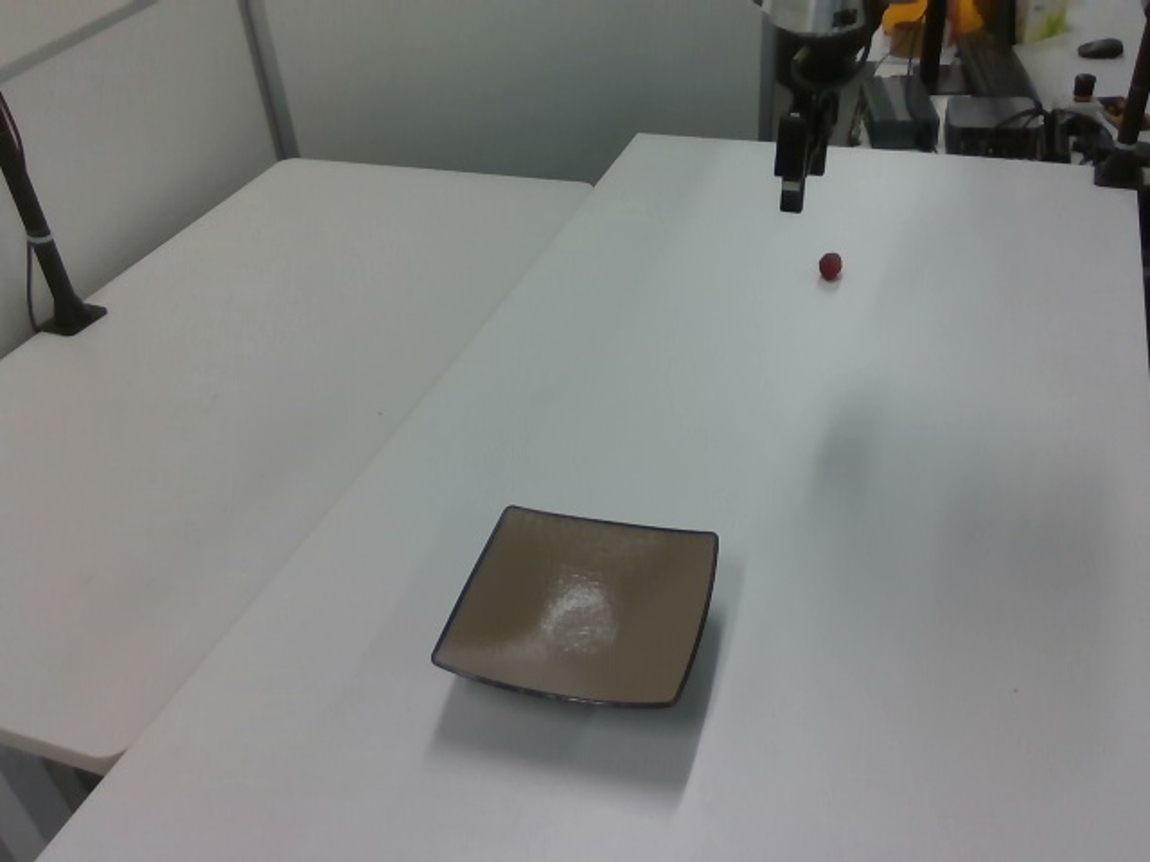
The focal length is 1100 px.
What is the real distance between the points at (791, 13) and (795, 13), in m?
0.004
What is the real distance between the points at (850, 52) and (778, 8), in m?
0.080
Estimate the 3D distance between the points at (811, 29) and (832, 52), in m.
0.033
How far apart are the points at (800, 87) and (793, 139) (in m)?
0.048
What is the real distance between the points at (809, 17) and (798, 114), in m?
0.087
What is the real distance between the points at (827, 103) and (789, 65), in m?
0.070
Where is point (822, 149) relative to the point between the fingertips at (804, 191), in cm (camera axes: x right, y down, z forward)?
2.1, -4.6, 1.3
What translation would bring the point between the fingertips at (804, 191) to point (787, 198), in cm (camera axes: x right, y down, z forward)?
-2.6, 1.8, -4.9
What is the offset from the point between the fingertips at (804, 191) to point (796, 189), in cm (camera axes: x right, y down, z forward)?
-1.9, 1.1, -5.8
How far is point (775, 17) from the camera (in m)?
1.005
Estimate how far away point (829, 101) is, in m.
1.069
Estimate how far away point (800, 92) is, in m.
1.027
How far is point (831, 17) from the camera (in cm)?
97.5
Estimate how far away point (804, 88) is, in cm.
102.3
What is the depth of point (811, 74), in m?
1.014
